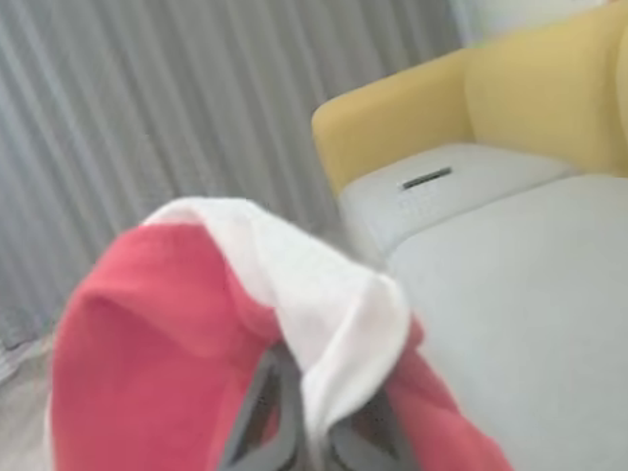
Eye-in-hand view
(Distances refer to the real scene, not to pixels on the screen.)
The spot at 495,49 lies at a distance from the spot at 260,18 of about 1.64m.
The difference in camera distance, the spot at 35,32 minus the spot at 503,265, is 2.47m.
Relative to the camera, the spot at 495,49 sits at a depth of 2.37m.
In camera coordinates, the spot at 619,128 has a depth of 1.60m.
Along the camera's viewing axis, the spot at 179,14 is 3.59m out.
